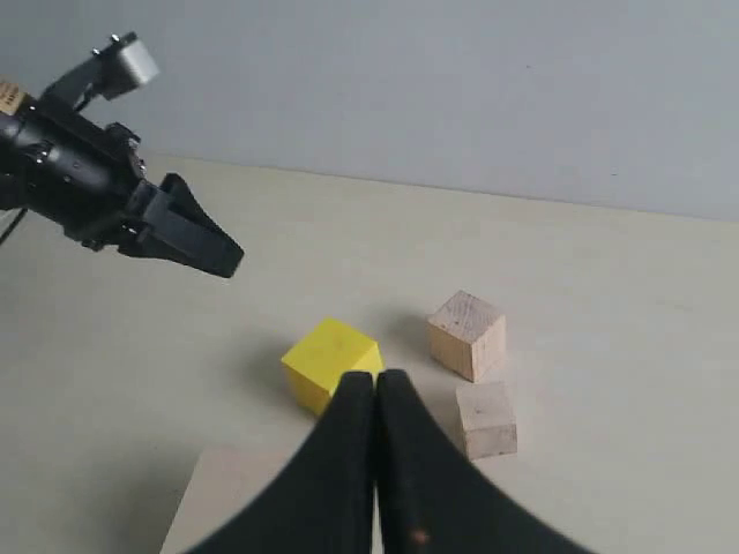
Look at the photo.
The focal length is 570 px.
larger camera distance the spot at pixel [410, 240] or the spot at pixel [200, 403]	the spot at pixel [410, 240]
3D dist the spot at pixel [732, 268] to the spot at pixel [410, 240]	32.6 centimeters
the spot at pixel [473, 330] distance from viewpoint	48.6 centimeters
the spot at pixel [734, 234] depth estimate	58.8 centimeters
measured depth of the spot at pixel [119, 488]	48.9 centimeters
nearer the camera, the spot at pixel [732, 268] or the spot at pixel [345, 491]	the spot at pixel [345, 491]
